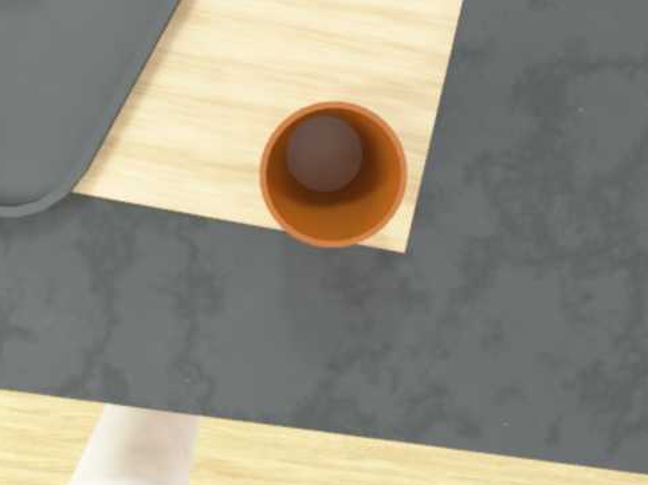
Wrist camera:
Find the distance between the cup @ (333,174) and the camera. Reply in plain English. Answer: From where the picture was taken, the cup @ (333,174) is about 43.0cm away.
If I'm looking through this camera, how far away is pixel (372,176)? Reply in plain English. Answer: The depth of pixel (372,176) is 40.4cm.
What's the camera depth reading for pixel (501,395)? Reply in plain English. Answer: The estimated depth of pixel (501,395) from the camera is 47.5cm.
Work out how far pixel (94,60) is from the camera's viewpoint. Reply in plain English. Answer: Pixel (94,60) appears at a camera distance of 40.9cm.
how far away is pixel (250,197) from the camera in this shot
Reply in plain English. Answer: The camera is separated from pixel (250,197) by 43.4cm.
